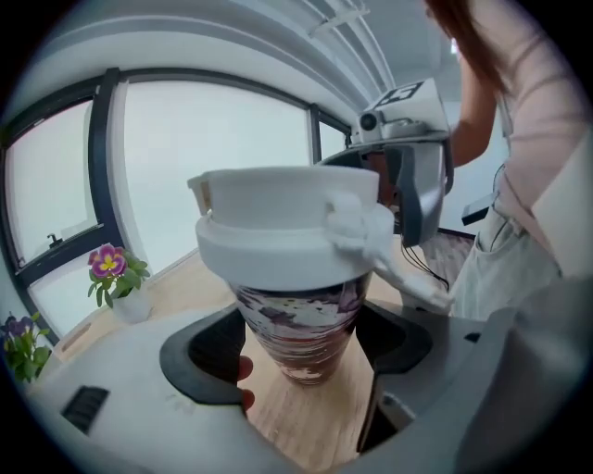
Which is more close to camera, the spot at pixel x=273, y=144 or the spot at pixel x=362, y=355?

the spot at pixel x=362, y=355

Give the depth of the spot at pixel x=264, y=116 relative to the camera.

It's roughly 894 mm from the lens.

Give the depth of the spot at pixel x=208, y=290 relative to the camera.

259 mm or so.

